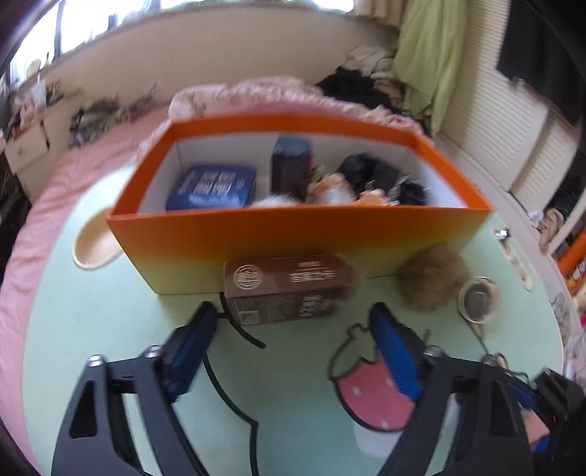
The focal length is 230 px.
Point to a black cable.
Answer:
(220, 390)

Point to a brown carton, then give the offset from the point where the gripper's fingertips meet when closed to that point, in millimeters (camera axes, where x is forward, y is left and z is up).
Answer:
(281,289), offset (-30, 3, 16)

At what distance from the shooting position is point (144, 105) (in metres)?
0.804

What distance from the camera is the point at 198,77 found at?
0.826m

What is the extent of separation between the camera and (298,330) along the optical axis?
5.26 inches

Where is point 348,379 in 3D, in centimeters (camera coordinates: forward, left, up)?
(11.5, -3.5, -7.9)

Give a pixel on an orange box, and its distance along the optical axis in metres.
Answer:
[293, 234], 0.103 metres

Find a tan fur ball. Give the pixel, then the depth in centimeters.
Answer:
(432, 278), 13.1 centimeters

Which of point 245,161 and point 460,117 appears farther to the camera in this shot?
point 460,117

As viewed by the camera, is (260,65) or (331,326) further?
(260,65)

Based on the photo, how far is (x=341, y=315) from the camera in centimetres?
14.1

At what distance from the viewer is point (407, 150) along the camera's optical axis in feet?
0.663

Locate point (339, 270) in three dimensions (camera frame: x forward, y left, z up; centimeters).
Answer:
(11.0, -2.5, -1.2)

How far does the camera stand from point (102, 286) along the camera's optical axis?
0.133m

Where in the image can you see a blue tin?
(212,186)

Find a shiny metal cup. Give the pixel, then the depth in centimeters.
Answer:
[477,298], 14.5 centimeters

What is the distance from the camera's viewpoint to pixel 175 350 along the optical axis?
7.3 centimetres

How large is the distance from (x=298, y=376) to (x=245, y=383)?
31 millimetres

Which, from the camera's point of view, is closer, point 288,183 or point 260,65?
point 288,183

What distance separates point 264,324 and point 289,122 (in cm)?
16.4

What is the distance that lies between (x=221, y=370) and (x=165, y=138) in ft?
0.569

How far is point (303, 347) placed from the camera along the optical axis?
5.00 inches

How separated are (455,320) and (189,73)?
4.288 ft
